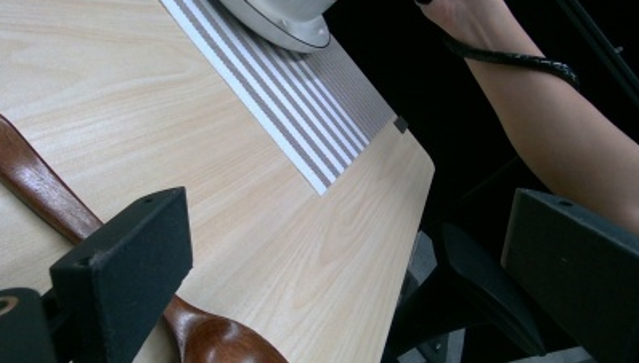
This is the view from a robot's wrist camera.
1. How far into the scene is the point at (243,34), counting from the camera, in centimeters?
Approximately 32.6 cm.
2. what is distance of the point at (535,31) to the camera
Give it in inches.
I'd estimate 38.3 in.
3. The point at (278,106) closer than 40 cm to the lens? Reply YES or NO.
YES.
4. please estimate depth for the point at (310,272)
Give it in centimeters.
22.0 cm.
